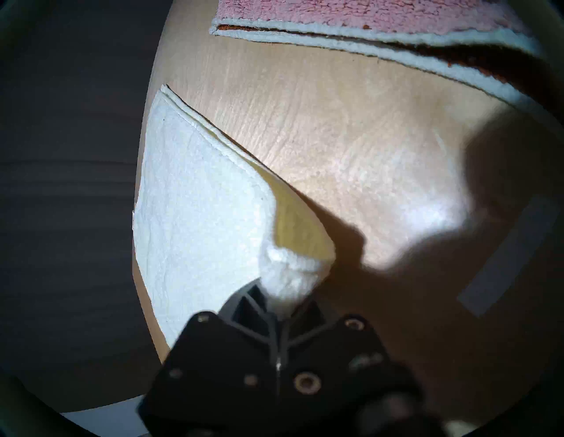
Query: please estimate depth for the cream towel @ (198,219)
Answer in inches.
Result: Approximately 7.1in.
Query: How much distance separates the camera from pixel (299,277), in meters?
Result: Approximately 0.087m.
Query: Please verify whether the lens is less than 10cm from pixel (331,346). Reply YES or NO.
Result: YES.
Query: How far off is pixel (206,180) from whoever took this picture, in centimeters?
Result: Approximately 16.8cm.
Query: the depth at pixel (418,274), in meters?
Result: Approximately 0.073m.
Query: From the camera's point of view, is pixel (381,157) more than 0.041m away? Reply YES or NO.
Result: YES.
